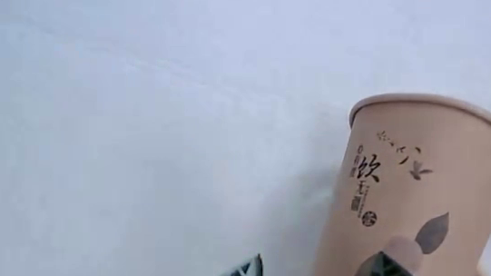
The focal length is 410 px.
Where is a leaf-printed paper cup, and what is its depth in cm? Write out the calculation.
Position in the image: (432, 163)
Endpoints: (334, 198), (488, 236)
Size in the image = sqrt((488 - 334)^2 + (236 - 198)^2) = 159 px
Physical size: about 5.5 cm
Depth = focal length * physical size / size in the image = 410 * 5.5 / 159 = 14.2 cm
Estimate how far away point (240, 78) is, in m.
0.224
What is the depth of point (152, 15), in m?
0.250
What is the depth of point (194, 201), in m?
0.200
